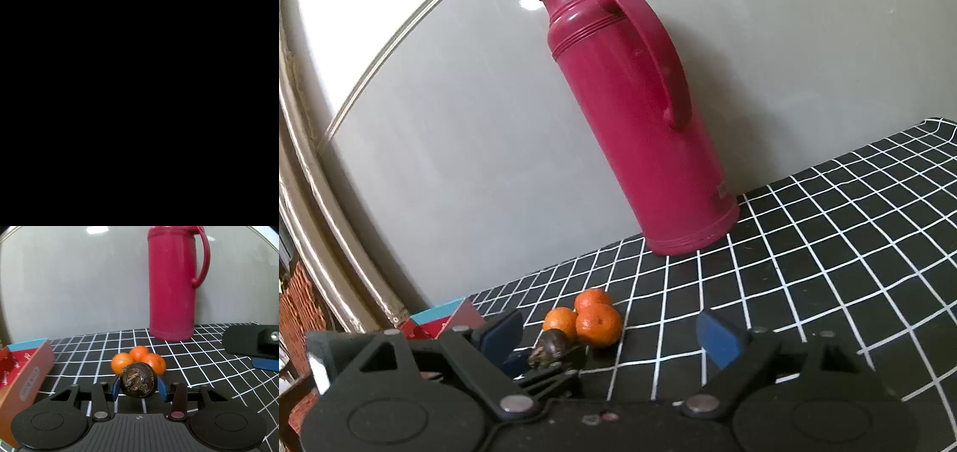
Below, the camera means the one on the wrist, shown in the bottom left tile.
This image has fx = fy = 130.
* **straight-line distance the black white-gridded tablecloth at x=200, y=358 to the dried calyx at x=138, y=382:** 18.5 cm
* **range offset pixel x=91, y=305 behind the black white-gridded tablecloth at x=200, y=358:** 13.1 cm
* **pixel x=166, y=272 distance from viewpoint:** 25.7 cm
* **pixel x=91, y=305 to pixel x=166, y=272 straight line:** 25.6 cm
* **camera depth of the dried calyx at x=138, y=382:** 12.7 cm
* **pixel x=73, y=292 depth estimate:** 35.9 cm
